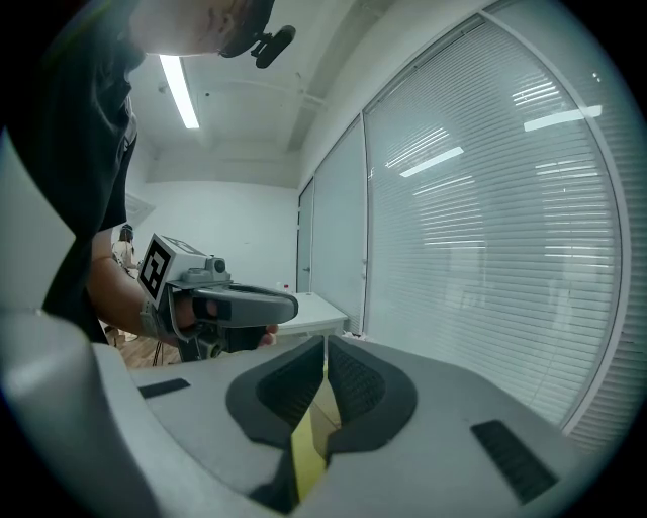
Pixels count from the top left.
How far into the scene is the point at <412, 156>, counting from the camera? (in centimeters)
Approx. 60.2 centimeters.

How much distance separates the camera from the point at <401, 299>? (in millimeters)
Approx. 696 millimeters.

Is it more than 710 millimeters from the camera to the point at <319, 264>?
Yes.

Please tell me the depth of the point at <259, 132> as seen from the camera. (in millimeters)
Approx. 2193 millimeters.

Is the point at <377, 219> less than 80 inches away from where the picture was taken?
Yes.

